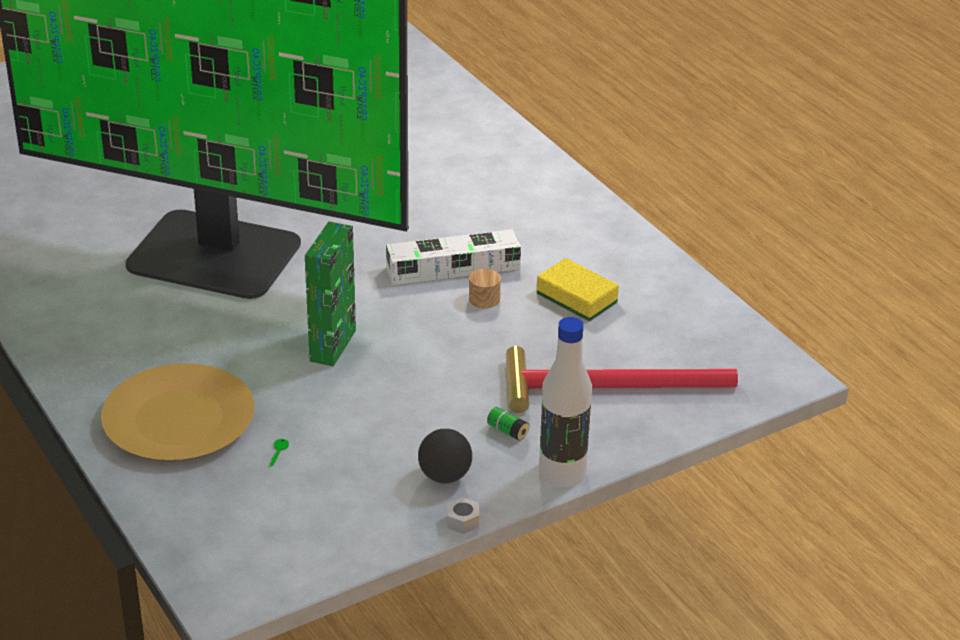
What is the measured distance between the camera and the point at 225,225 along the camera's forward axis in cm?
266.7

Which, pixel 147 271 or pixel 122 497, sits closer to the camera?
pixel 122 497

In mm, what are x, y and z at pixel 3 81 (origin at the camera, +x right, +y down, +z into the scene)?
(-798, -400, 3099)

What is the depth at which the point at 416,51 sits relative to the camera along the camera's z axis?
3.208m

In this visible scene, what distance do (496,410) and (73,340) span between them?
0.602m

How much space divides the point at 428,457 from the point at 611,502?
3.431ft

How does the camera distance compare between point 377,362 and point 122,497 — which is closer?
point 122,497

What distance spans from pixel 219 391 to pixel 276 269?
0.284m

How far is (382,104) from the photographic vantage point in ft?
8.029

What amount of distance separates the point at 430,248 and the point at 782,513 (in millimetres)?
955

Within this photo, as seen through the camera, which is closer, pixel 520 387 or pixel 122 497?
pixel 122 497

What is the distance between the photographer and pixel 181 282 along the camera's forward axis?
263.4 centimetres

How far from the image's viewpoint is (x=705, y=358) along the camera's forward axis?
2.523m

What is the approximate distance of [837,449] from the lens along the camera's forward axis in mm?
3388

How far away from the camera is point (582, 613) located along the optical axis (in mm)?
3043

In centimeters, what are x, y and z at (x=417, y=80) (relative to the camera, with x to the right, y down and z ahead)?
(-10.6, -40.5, 312.6)

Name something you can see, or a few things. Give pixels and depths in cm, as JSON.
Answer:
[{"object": "monitor", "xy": [220, 116], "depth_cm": 254.5}, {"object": "battery", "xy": [508, 423], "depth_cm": 236.9}]

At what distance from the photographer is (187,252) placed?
8.816 feet
